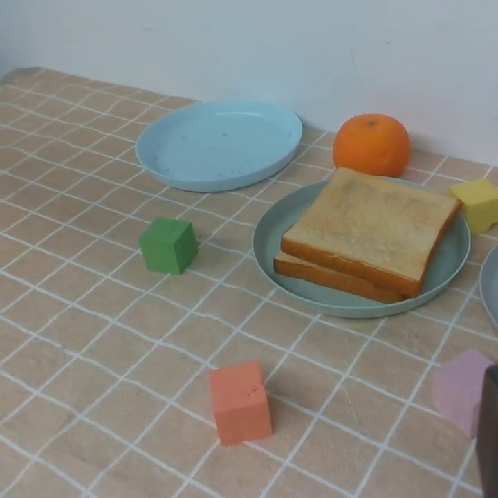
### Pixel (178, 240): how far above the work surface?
0.031 metres.

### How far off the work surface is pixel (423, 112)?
0.045 metres.

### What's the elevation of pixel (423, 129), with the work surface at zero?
0.025 metres.

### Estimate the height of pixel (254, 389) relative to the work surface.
0.035 metres.

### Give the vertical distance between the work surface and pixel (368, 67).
0.085 metres.

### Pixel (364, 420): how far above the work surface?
0.000 metres.

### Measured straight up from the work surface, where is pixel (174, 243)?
0.031 metres.

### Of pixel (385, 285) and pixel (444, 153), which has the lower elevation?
Pixel (444, 153).

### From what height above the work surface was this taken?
0.353 metres.

